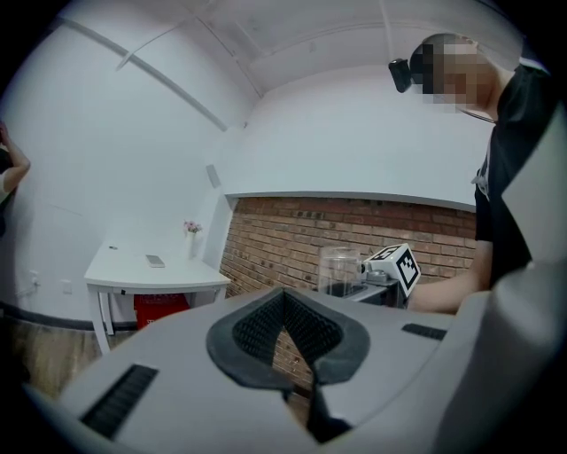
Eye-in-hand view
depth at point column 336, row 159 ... 28 in
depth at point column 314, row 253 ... 32 in
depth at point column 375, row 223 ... 27 in
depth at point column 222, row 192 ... 46 in
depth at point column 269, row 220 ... 41 in
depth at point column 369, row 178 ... 24 in
